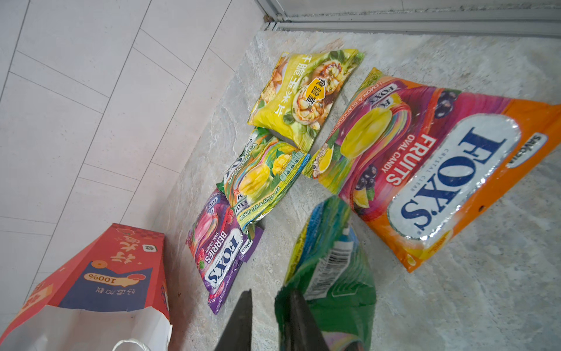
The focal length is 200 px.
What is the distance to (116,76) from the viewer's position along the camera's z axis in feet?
1.39

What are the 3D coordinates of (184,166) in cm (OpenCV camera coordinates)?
(-24.5, -4.7, 54.9)

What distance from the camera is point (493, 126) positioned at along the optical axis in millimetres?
134

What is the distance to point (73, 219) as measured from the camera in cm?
50.4

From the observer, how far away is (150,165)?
0.54 metres

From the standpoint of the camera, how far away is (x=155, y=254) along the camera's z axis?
1.273ft

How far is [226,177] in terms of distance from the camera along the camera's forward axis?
32.4 cm

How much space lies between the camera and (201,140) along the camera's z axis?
0.52 meters

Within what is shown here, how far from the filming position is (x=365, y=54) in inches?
9.93

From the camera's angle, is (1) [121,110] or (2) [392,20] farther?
(1) [121,110]

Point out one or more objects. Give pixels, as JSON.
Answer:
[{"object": "green packet", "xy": [333, 273]}]

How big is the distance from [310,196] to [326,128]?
89 millimetres

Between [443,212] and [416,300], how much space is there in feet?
0.24

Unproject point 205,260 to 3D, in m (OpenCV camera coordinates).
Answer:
(-0.106, 0.111, 0.310)

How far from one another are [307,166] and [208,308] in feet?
0.87

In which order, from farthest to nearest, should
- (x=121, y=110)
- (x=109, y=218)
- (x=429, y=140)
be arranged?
1. (x=109, y=218)
2. (x=121, y=110)
3. (x=429, y=140)

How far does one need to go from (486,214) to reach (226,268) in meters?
0.28

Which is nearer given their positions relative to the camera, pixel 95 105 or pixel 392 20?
pixel 392 20
